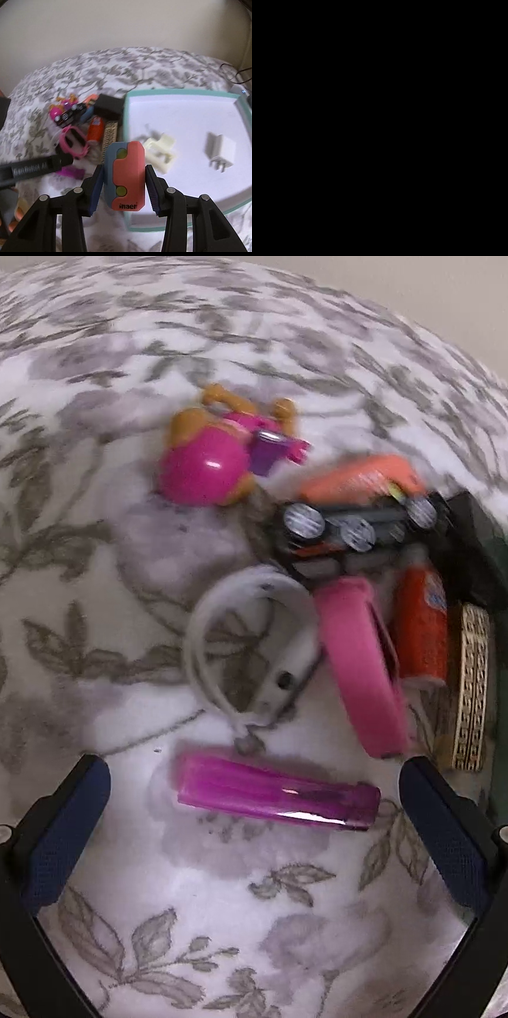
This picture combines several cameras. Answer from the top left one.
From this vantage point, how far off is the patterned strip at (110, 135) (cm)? About 19.5 cm.
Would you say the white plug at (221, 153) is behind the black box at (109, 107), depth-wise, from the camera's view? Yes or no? No.
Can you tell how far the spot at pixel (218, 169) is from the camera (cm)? About 14.5 cm.
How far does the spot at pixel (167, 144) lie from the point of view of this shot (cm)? About 15.8 cm.
